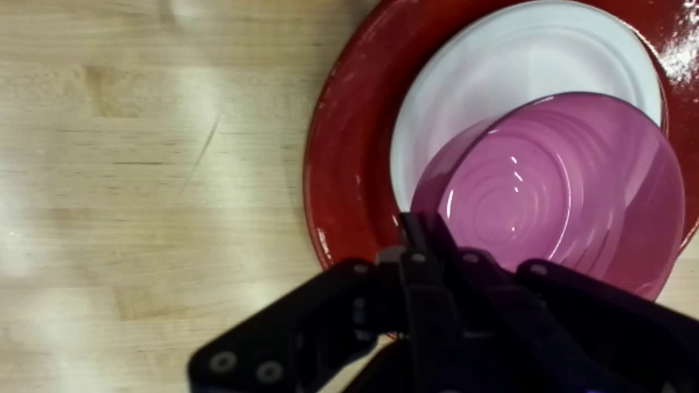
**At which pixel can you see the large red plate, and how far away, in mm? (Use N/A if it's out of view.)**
(344, 180), 221mm

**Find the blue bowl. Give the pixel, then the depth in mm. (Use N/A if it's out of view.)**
N/A

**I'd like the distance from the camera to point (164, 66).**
207mm

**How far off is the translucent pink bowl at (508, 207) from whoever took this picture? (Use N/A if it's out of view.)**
208mm

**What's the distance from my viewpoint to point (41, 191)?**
221mm

